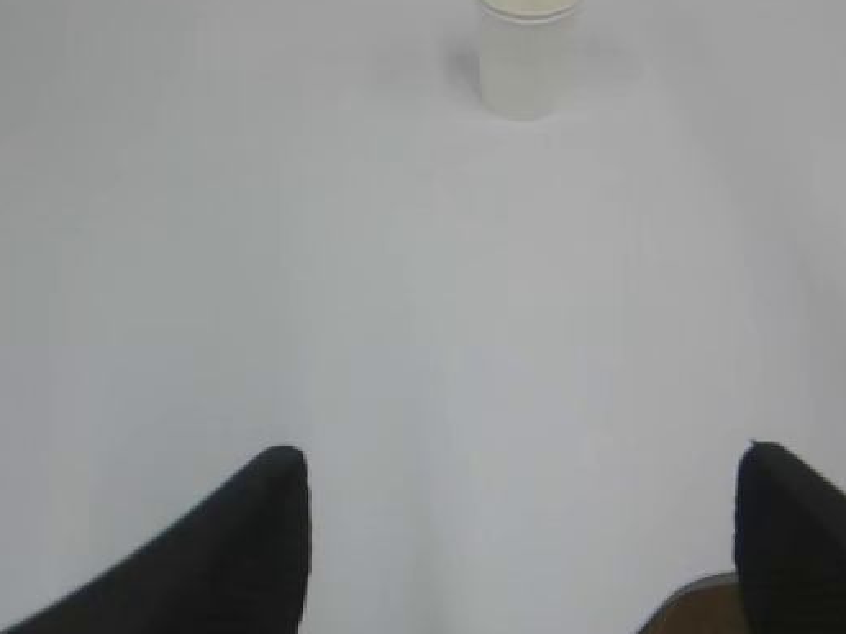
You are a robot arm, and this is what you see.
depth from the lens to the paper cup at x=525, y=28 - 47.3 cm.
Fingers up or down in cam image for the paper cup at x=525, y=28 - Up.
